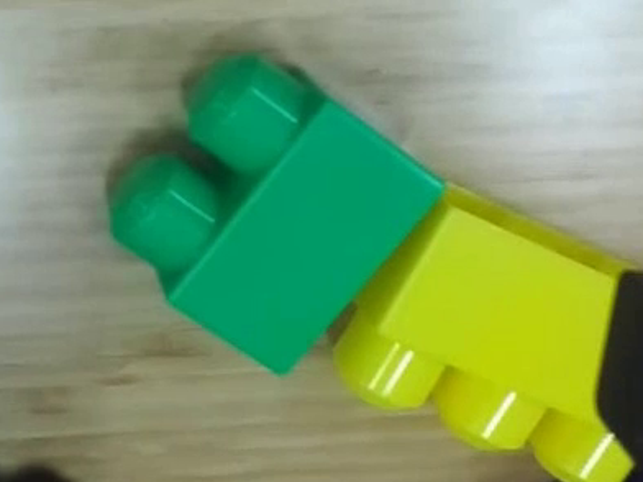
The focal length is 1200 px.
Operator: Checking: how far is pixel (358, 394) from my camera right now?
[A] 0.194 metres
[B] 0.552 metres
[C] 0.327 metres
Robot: C
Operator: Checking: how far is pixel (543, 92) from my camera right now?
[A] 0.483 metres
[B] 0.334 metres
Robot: B
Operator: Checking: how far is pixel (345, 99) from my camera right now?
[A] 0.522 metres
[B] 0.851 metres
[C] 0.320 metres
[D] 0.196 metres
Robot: C
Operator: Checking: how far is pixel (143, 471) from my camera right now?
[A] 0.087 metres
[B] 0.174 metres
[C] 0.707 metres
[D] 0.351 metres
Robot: D
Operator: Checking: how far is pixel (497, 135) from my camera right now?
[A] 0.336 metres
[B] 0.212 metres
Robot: A
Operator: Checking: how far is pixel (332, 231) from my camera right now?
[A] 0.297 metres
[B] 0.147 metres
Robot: A
